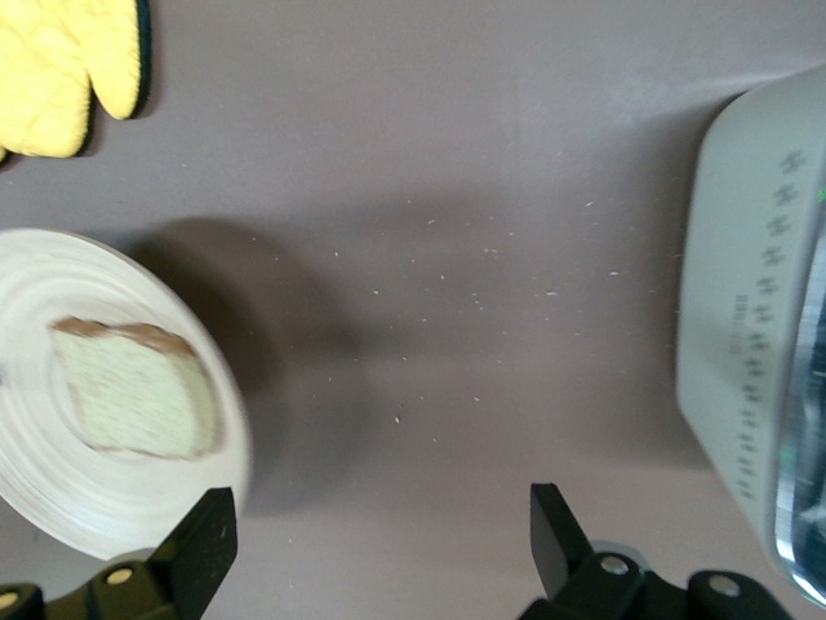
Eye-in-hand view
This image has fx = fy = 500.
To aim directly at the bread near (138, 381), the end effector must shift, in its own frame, down.
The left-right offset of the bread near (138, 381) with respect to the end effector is 0.211 meters left.
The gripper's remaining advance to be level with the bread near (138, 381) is 0.237 meters.
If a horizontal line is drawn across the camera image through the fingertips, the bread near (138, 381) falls above it.
